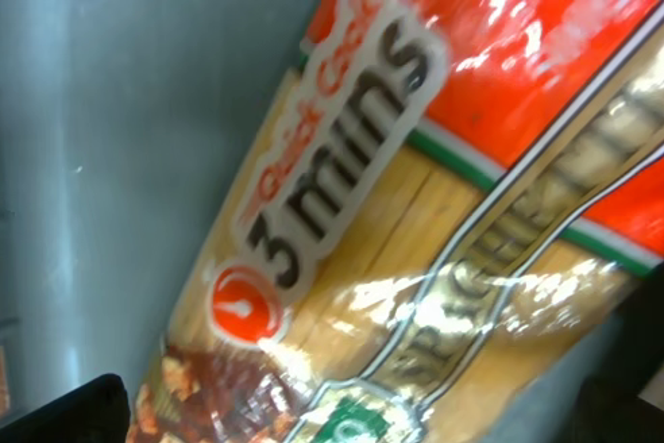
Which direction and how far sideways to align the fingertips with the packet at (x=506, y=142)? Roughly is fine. Right 1 inch.
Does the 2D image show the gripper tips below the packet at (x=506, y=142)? Yes.
